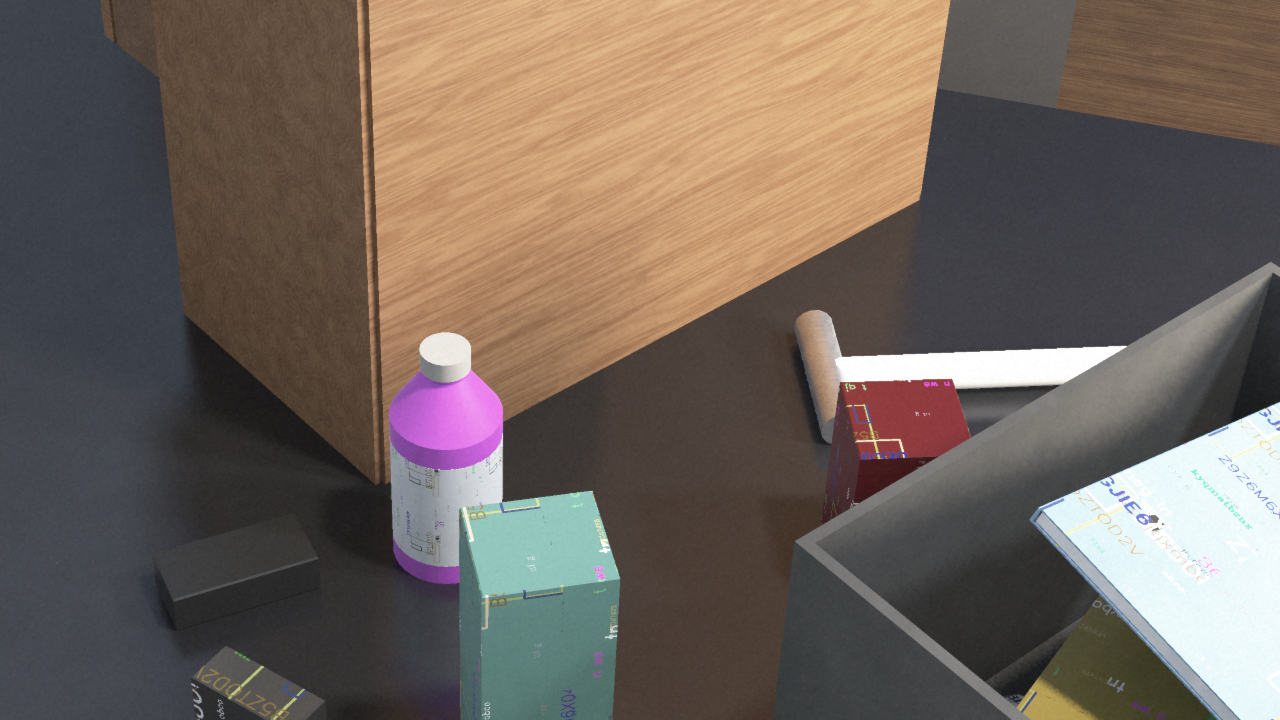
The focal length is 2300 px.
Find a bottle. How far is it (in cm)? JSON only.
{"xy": [442, 456], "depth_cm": 135.0}
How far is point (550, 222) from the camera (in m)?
1.460
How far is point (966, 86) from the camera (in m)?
2.928
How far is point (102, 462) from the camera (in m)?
1.488
